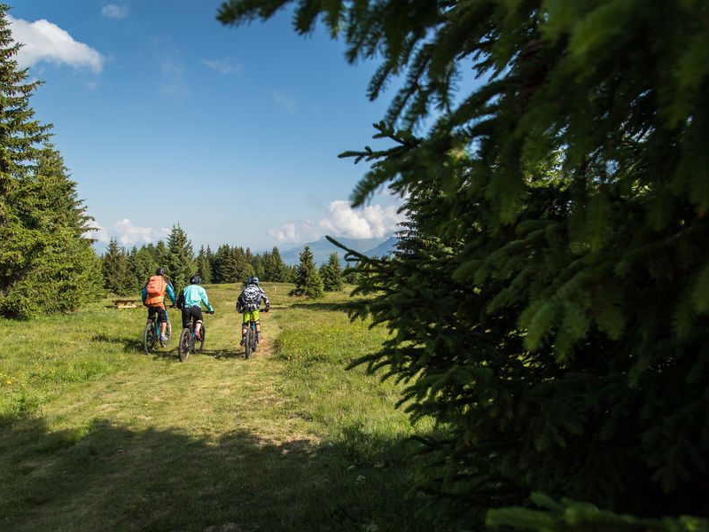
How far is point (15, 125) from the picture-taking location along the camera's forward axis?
840 inches

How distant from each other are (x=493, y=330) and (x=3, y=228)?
2475 centimetres

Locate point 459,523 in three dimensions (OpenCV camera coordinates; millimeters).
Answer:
(633, 1554, 2617)

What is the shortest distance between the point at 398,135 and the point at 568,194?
1246 mm

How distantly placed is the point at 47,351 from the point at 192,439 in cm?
804

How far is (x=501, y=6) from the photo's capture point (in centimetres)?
167

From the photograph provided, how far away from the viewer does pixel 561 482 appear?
2.67 m

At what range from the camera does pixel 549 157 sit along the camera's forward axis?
2.72 m

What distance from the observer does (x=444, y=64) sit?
5.66ft

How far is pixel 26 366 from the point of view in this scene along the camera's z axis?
1074cm

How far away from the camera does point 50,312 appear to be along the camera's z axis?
2284cm

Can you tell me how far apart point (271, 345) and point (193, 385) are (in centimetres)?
595

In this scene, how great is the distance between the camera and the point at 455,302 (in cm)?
328

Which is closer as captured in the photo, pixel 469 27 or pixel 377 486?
pixel 469 27

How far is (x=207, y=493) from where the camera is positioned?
542 cm

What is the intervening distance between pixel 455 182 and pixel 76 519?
19.2 feet

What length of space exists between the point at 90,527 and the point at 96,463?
2013mm

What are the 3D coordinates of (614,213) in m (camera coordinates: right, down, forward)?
(1.23, -0.25, 2.07)

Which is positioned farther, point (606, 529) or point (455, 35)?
point (455, 35)

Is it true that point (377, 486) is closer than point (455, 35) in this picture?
No

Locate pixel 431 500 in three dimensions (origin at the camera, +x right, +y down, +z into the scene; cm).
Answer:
(50, 153, 282)

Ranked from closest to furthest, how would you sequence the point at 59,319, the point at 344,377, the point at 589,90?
the point at 589,90, the point at 344,377, the point at 59,319

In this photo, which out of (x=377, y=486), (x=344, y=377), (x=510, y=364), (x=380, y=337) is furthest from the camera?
(x=380, y=337)
